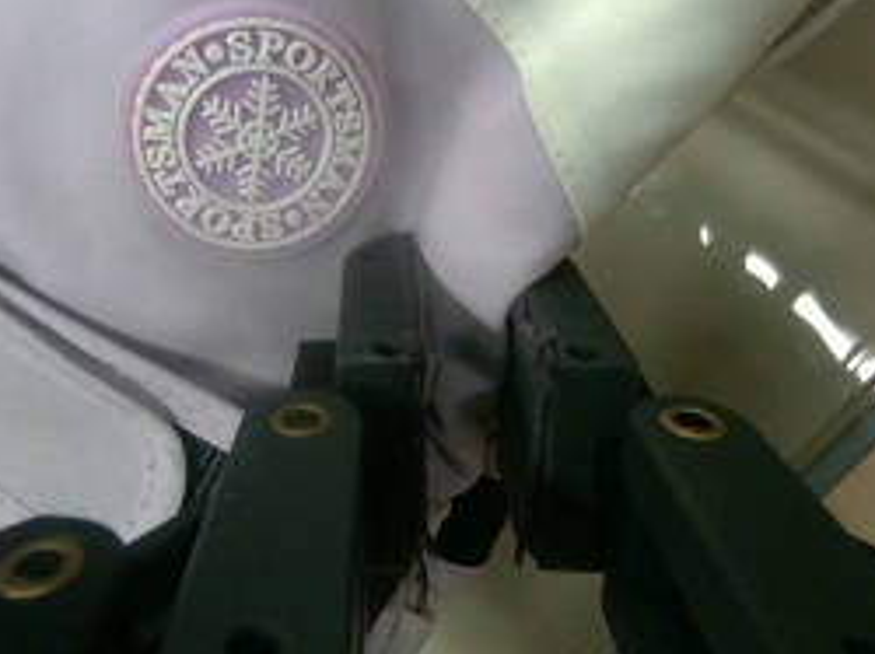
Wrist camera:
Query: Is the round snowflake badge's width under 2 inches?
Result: yes
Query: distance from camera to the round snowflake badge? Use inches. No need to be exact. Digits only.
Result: 3
